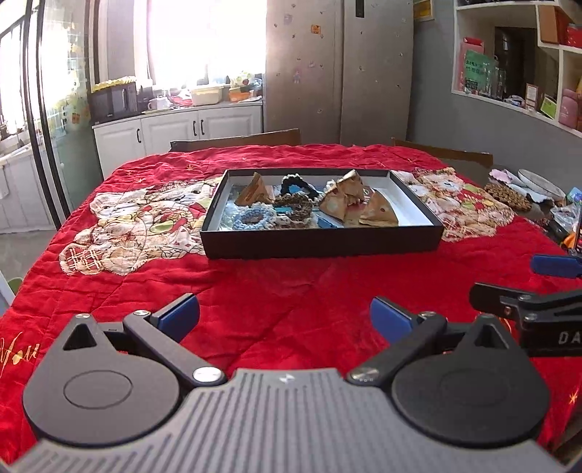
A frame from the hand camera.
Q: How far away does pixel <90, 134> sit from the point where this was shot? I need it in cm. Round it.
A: 171 cm.
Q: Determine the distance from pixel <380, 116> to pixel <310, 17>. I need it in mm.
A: 743 mm.
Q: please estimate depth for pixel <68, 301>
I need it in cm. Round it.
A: 24 cm.
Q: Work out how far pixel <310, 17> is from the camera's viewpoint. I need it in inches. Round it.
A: 45 in.
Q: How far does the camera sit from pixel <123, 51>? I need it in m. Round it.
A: 1.63 m.
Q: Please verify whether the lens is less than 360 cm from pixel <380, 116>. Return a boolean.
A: True
